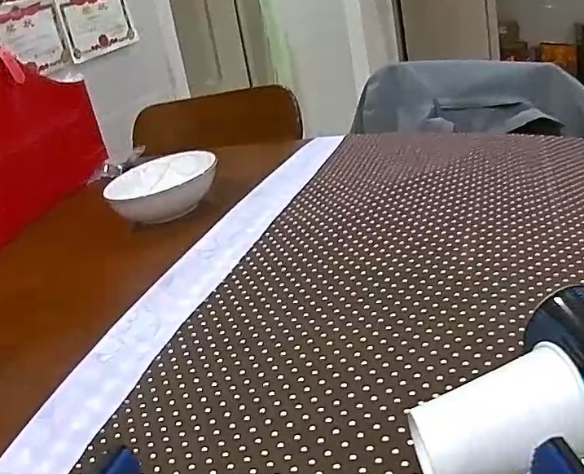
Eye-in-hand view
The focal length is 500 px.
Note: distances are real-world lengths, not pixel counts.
A straight line from pixel (245, 383) to pixel (438, 421) would be 0.17 meters long.
The camera sees pixel (418, 107) at a depth of 1.02 meters.
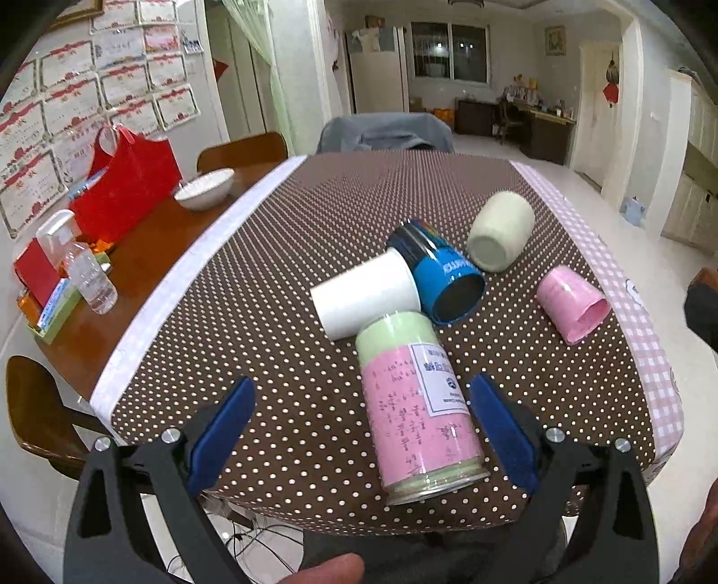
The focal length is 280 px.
A straight line from pixel (424, 334) to pixel (175, 358) would be 0.28 meters long.
The camera sees pixel (356, 519) at a depth of 0.16 meters.
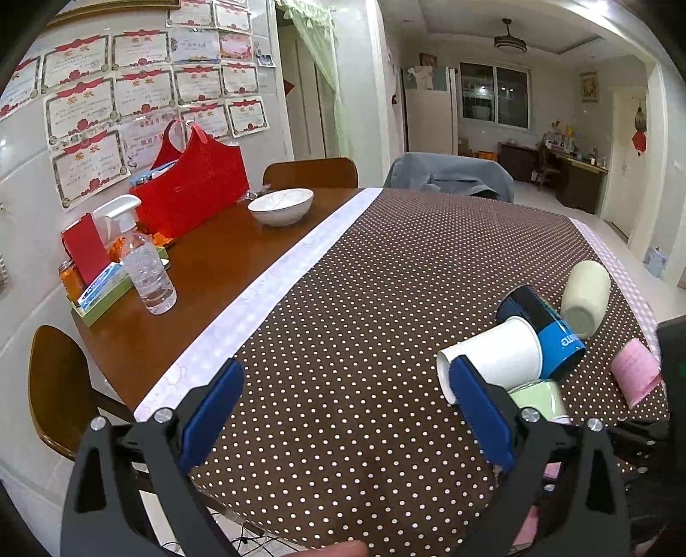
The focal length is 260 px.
A straight line from pixel (169, 214) to pixel (424, 76) would be 3.66 meters long.
The camera sees pixel (395, 219) at a depth of 0.58 meters.
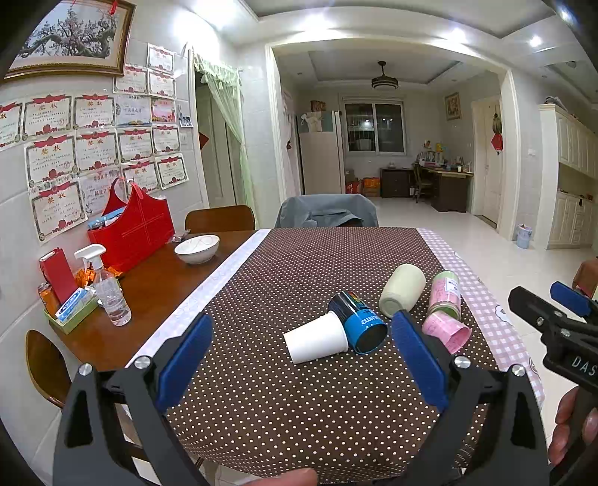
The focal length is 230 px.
A straight line from pixel (292, 211) to pixel (125, 364) would be 1.02 meters long.
The camera sees pixel (302, 190) at a depth of 4.03 meters.
